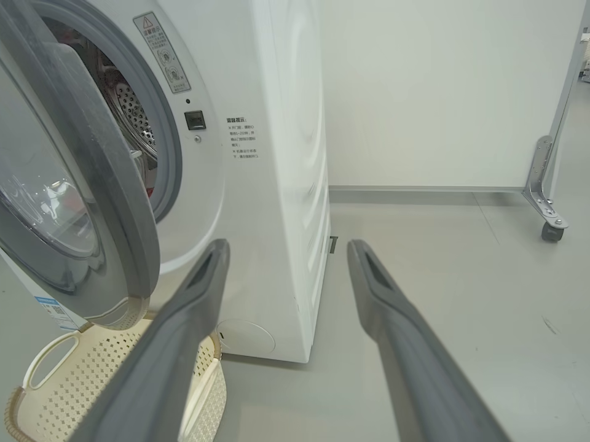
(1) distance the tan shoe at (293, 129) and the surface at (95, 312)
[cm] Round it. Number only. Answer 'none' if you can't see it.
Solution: none
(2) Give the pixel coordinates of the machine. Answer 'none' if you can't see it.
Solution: (283, 185)
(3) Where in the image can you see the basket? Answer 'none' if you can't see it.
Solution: (68, 393)
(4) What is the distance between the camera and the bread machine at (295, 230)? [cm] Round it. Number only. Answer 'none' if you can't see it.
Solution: none
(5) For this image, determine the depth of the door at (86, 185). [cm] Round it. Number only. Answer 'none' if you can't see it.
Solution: 20
